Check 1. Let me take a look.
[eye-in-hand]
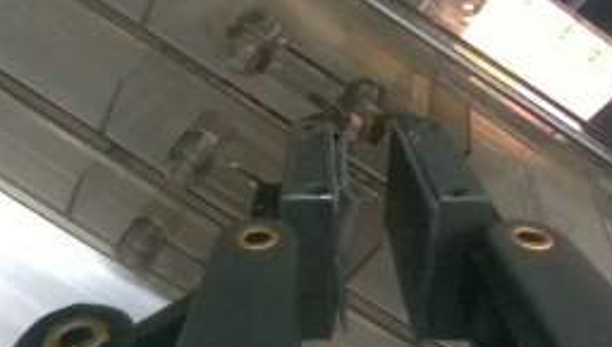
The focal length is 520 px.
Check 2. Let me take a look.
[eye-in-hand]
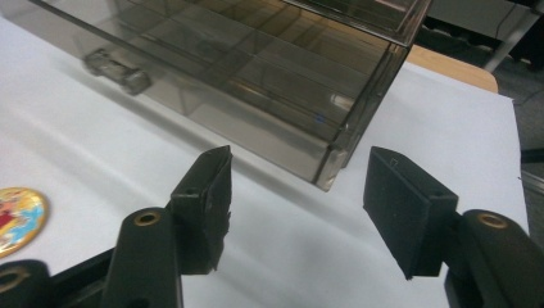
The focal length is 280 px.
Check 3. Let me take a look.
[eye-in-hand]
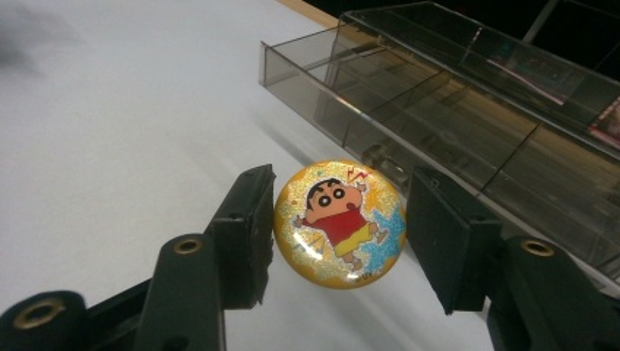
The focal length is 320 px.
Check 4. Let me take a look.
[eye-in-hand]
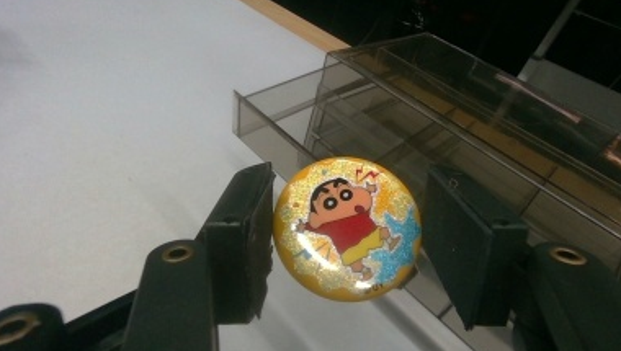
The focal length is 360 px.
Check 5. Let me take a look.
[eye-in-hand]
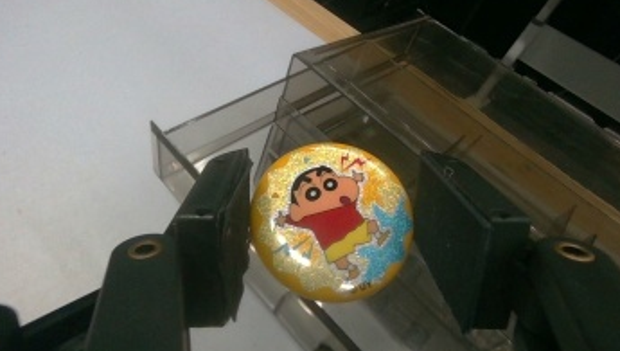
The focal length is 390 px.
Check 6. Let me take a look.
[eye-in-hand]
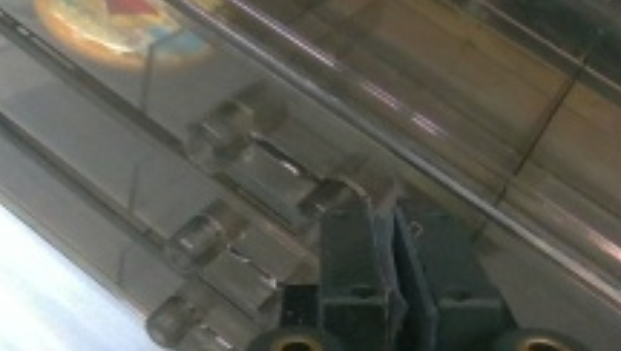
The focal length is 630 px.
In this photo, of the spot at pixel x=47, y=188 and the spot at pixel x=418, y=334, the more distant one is the spot at pixel x=47, y=188.
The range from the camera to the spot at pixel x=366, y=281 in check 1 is 4.7in.
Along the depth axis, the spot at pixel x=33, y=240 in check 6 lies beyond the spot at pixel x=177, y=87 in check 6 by 3.2in.
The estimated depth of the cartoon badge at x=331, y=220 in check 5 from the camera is 3.4in.
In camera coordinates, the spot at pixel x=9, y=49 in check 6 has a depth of 5.9in.
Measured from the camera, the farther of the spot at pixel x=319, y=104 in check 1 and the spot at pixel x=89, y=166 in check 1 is the spot at pixel x=89, y=166 in check 1.
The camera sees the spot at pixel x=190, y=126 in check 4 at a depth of 12.4in.
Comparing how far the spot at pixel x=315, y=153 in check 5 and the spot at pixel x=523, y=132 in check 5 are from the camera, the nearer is the spot at pixel x=315, y=153 in check 5.
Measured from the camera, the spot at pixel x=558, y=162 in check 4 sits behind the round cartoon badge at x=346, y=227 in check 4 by 7.2in.
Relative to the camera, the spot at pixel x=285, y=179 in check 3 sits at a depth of 9.8in.
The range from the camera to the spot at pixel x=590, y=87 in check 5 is 57.0in.
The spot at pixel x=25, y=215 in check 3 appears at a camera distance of 7.5in.
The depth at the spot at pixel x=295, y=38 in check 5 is 15.5in.
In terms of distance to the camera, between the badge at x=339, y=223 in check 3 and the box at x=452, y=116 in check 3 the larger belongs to the box.
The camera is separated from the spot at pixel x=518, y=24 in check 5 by 57.0in.
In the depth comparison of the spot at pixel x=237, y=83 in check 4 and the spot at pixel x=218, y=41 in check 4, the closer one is the spot at pixel x=237, y=83 in check 4.
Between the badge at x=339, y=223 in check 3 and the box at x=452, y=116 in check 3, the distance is 6.2in.
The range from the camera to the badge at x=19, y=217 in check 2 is 6.3in.
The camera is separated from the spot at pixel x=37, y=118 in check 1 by 5.1in.
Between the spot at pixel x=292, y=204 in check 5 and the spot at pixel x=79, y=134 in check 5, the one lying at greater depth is the spot at pixel x=79, y=134 in check 5.
